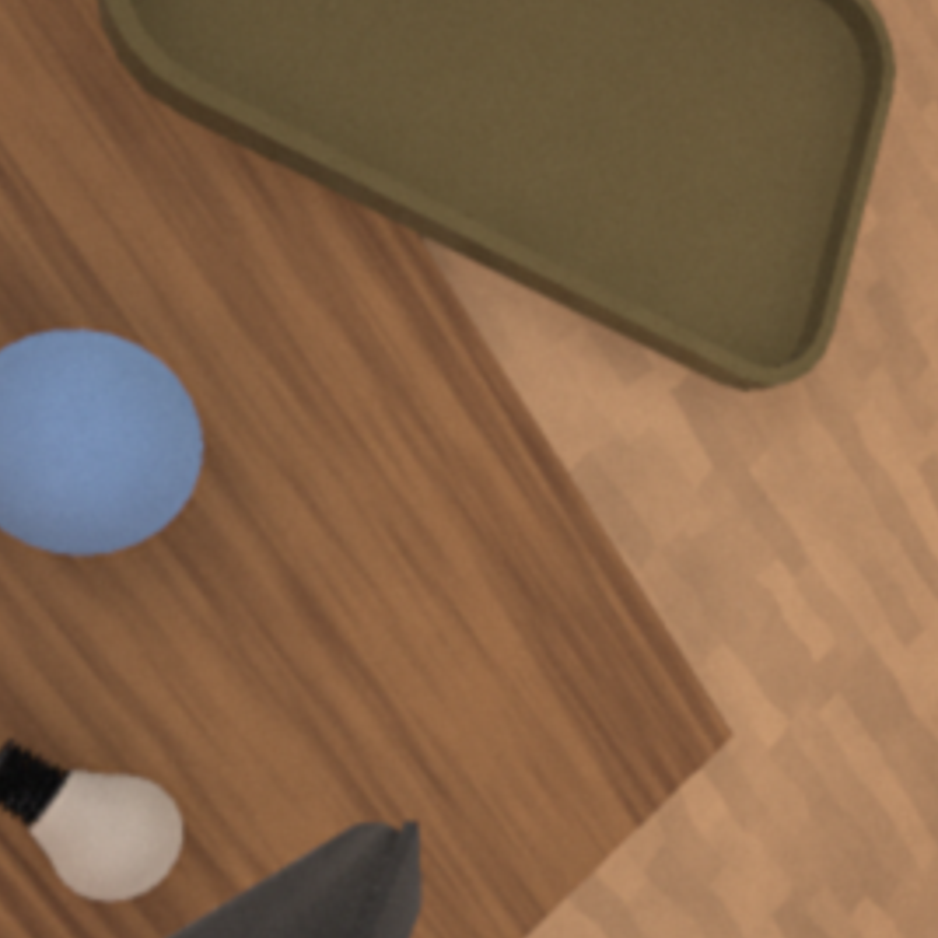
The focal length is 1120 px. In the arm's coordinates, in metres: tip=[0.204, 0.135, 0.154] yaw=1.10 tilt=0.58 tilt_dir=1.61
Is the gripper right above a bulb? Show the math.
Bulb: at (89, 820)
Going straight down, the gripper lands at: (263, 705)
Gap right in the image: about -0.048 m
Gap up in the image: about -0.024 m
Image right, in the arm's axes = (cos(yaw), sin(yaw)) = (cos(1.10), sin(1.10)) = (0.454, 0.891)
Image up, in the arm's axes = (-sin(yaw), cos(yaw)) = (-0.891, 0.454)
Move = gap right * image right + gap up * image up = -0.048 * (0.454, 0.891) + (-0.024) * (-0.891, 0.454) = (0.000, -0.054) m
Goal = tip + move = (0.204, 0.135) + (0.000, -0.054) = (0.204, 0.081) m
Length of the move = sqrt(0.000^2 + (-0.054)^2) = 0.054 m
Lined up (within 0.02 m)? 0.054 >= 0.02, so no
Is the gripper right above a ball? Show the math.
Ball: at (78, 442)
Going straight down, the gripper lands at: (263, 705)
Gap right in the image: about -0.055 m
Gap up in the image: about 0.066 m
Image right, in the arm's axes = (cos(yaw), sin(yaw)) = (cos(1.10), sin(1.10)) = (0.454, 0.891)
Image up, in the arm's axes = (-sin(yaw), cos(yaw)) = (-0.891, 0.454)
Move = gap right * image right + gap up * image up = -0.055 * (0.454, 0.891) + 0.066 * (-0.891, 0.454) = (-0.084, -0.019) m
Goal = tip + move = (0.204, 0.135) + (-0.084, -0.019) = (0.120, 0.116) m
Length of the move = sqrt((-0.084)^2 + (-0.019)^2) = 0.086 m
Lined up (within 0.02 m)? 0.086 >= 0.02, so no
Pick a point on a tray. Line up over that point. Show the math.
Tray: at (533, 82)
Going straight down, the gripper lands at: (263, 705)
Gap right in the image: about 0.084 m
Gap up in the image: about 0.208 m
Image right, in the arm's axes = (cos(yaw), sin(yaw)) = (cos(1.10), sin(1.10)) = (0.454, 0.891)
Image up, in the arm's axes = (-sin(yaw), cos(yaw)) = (-0.891, 0.454)
Move = gap right * image right + gap up * image up = 0.084 * (0.454, 0.891) + 0.208 * (-0.891, 0.454) = (-0.147, 0.169) m
Goal = tip + move = (0.204, 0.135) + (-0.147, 0.169) = (0.057, 0.304) m
Length of the move = sqrt((-0.147)^2 + 0.169^2) = 0.224 m
Lined up before moving (within 0.02 m)? 0.224 >= 0.02, so no
